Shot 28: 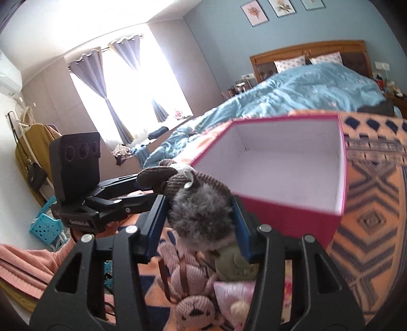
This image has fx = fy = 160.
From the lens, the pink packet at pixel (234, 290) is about 0.13 metres away.
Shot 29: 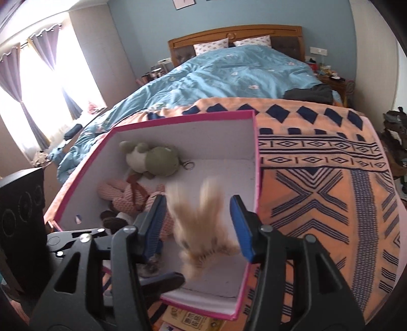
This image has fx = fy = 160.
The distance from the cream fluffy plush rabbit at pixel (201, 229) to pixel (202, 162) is 0.19 metres.
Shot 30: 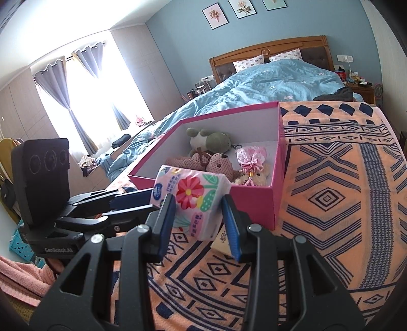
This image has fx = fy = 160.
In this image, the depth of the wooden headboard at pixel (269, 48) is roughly 1.46 metres.
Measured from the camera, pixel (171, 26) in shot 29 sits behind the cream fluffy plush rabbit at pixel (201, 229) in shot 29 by 1.45 metres.
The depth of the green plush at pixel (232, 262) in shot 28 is 0.17 metres.
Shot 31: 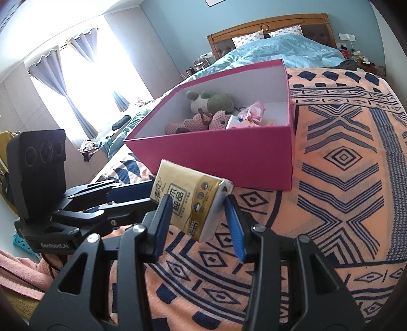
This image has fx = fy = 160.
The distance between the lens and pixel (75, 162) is 1.61 metres.
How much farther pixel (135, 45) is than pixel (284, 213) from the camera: 1.78 metres.
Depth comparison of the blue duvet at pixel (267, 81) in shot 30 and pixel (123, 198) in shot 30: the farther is the blue duvet at pixel (267, 81) in shot 30.
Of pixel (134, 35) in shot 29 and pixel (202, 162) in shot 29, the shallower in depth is pixel (202, 162) in shot 29.
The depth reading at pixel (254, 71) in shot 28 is 1.98 metres.
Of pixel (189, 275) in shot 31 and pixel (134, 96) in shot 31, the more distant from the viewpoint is pixel (134, 96) in shot 31.
